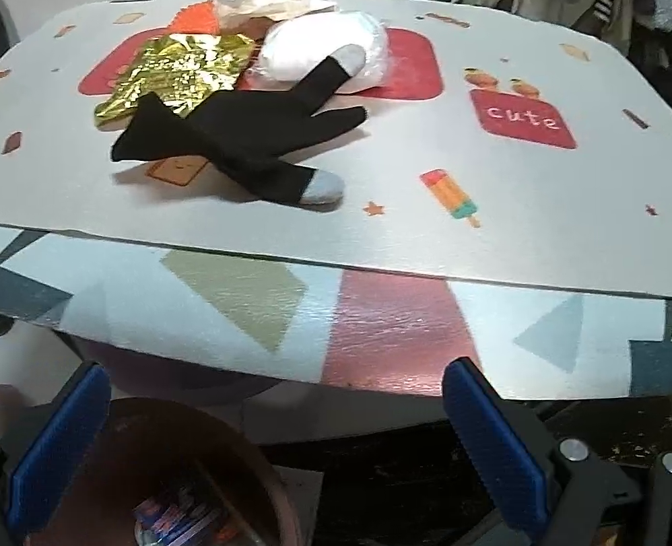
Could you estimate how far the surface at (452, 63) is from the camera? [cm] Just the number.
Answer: 37.9
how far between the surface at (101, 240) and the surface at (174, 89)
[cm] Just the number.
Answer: 14.9
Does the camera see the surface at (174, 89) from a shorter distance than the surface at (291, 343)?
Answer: No.
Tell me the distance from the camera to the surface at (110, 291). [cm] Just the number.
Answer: 21.4
